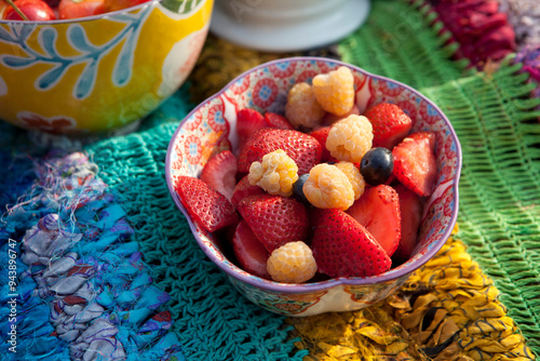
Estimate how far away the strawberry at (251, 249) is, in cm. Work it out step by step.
Endpoints: (234, 232), (270, 278)
Real size ≈ 2.5 cm
Apparent size = sqrt((270 - 234)^2 + (278 - 232)^2) = 58 px
Focal length ≈ 890 px
Distance from the camera = focal length * real size / apparent size = 890 * 2.5 / 58 = 38.4 cm
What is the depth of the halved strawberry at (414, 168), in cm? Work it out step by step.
Endpoints: (420, 131), (420, 196)
Real size ≈ 3.0 cm
Apparent size = 196 - 131 = 65 px
Distance from the camera = focal length * real size / apparent size = 890 * 3.0 / 65 = 41.1 cm
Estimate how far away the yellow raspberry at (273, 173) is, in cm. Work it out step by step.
Endpoints: (247, 175), (298, 175)
Real size ≈ 2.2 cm
Apparent size = 298 - 247 = 51 px
Distance from the camera = focal length * real size / apparent size = 890 * 2.2 / 51 = 38.4 cm
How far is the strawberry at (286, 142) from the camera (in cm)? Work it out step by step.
Endpoints: (240, 150), (323, 152)
Real size ≈ 3.8 cm
Apparent size = sqrt((323 - 240)^2 + (152 - 150)^2) = 83 px
Distance from the camera = focal length * real size / apparent size = 890 * 3.8 / 83 = 40.7 cm
